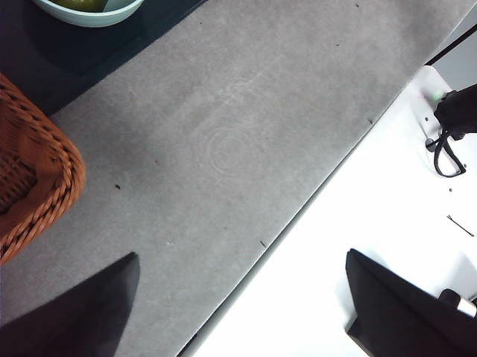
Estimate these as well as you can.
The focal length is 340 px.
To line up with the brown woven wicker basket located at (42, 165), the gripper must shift left.
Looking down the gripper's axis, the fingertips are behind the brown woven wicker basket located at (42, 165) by 15.0 centimeters.
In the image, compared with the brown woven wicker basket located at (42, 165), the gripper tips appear lower.
